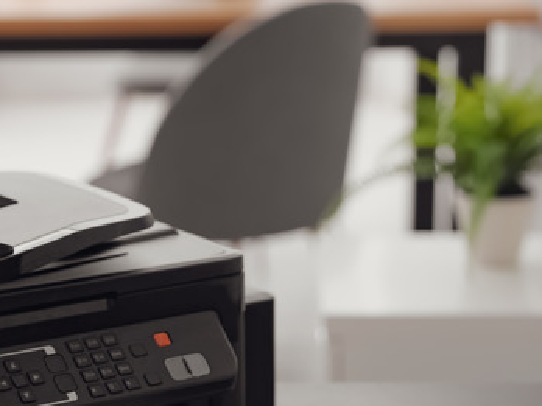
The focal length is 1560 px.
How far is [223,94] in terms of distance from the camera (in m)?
2.78

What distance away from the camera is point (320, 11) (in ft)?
9.36

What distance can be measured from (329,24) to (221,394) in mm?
1833

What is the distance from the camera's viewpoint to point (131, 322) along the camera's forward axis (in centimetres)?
107

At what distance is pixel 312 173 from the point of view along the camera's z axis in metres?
2.96

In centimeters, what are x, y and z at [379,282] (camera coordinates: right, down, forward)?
(17, 12, 242)

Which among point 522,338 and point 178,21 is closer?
point 522,338

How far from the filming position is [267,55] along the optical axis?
110 inches

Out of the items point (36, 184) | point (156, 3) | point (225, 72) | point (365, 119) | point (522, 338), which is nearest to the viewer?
point (36, 184)

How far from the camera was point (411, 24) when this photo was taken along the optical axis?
3219 mm

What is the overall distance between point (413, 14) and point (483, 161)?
84 cm

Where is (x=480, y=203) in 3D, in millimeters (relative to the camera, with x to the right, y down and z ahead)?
(323, 0, 2421)

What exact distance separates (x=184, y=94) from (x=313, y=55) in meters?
0.27

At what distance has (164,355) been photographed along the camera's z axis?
3.47ft

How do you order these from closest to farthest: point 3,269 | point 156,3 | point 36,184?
point 3,269, point 36,184, point 156,3

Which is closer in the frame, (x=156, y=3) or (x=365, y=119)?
(x=156, y=3)

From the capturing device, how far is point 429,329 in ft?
7.40

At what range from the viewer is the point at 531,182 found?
3517mm

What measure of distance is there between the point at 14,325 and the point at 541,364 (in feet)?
4.52

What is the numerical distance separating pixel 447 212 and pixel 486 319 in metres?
1.56

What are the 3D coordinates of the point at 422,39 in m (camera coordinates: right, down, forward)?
(0.31, -0.34, 3.23)

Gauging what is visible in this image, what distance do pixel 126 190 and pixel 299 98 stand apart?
36cm

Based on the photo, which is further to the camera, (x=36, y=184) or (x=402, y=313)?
(x=402, y=313)
